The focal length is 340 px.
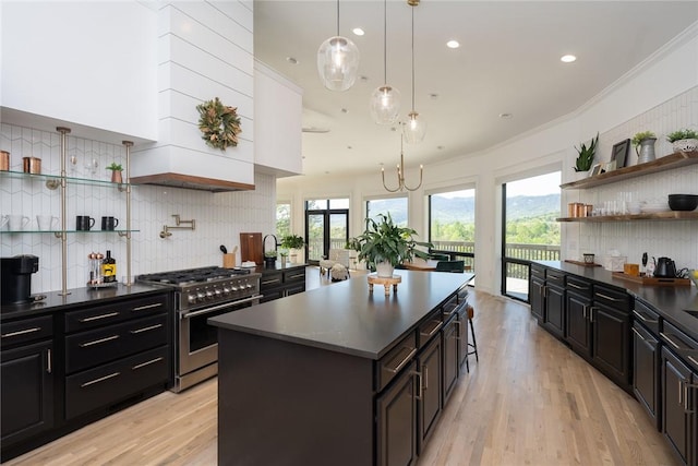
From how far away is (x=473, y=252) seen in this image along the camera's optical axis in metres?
8.09

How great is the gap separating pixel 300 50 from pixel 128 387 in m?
3.48

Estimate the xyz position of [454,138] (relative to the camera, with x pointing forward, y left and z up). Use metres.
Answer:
(6.65, -2.03, 1.83)

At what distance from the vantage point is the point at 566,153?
17.5ft

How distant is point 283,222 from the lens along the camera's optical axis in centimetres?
1321

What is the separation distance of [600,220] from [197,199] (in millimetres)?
4641

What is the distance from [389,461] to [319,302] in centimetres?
100

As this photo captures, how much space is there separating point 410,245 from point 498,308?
14.4ft

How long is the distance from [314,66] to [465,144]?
167 inches

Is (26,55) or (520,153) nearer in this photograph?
(26,55)

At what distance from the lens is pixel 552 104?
16.0 ft

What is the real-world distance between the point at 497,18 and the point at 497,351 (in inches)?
134

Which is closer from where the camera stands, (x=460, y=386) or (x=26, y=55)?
(x=26, y=55)

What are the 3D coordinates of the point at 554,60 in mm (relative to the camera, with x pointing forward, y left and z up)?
(3656, -2180, 1827)

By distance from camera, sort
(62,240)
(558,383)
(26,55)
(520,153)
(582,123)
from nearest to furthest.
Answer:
(26,55) < (62,240) < (558,383) < (582,123) < (520,153)

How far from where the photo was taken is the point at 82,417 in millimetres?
2410

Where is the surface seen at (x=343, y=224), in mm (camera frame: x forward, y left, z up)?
(11859, 206, 300)

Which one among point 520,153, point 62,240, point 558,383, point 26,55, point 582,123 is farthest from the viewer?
point 520,153

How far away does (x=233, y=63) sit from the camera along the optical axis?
10.9 ft

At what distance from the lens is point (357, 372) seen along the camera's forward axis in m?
1.46

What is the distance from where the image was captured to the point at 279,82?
413 centimetres

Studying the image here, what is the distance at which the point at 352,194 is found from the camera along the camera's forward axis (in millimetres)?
11352

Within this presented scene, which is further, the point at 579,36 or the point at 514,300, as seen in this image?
the point at 514,300
